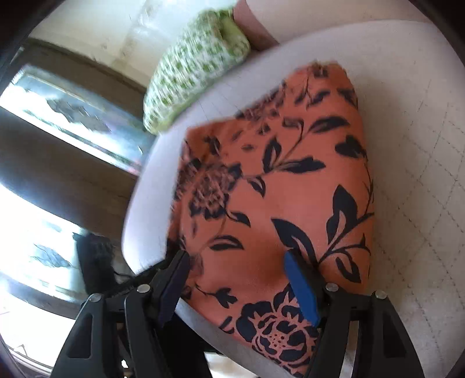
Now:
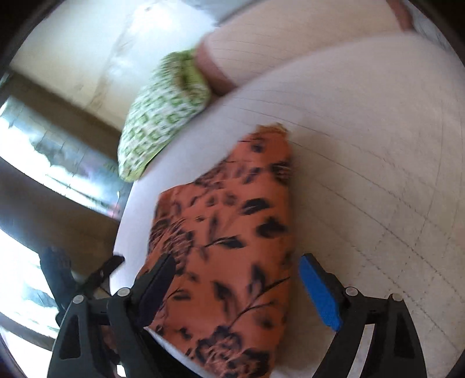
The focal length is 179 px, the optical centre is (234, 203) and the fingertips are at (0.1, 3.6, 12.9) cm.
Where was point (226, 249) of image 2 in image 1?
[291, 175]
